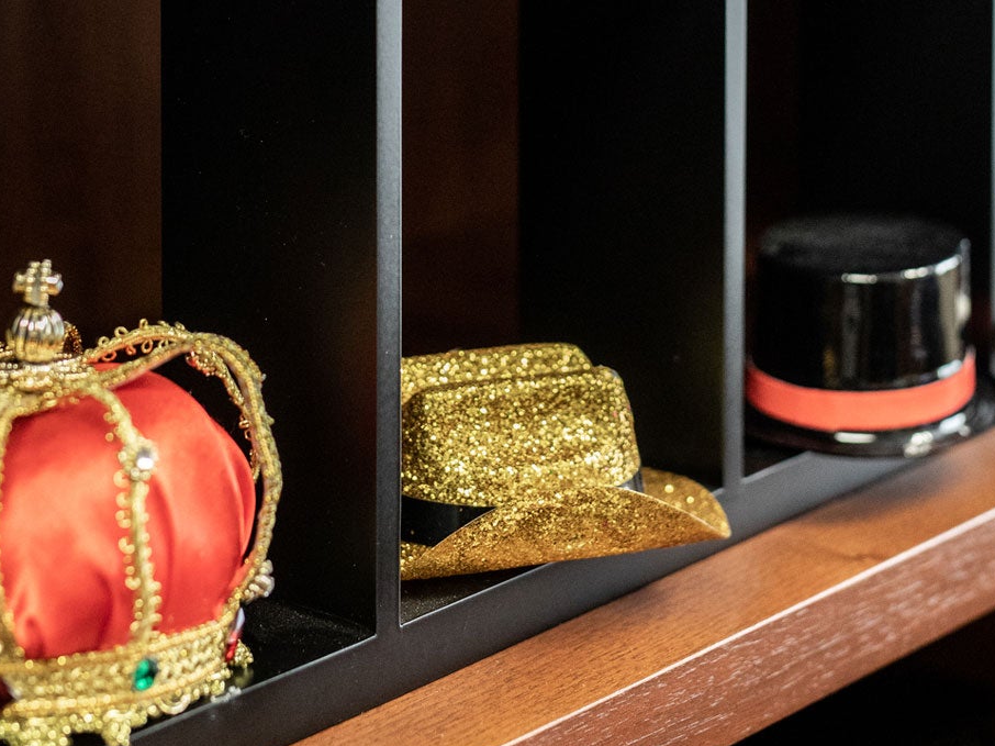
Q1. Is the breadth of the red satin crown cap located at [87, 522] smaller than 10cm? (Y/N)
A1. Y

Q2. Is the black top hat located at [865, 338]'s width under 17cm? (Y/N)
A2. Y

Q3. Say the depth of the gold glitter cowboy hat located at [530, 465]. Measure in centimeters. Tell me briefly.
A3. The z-distance from the camera to the gold glitter cowboy hat located at [530, 465] is 97.9cm.

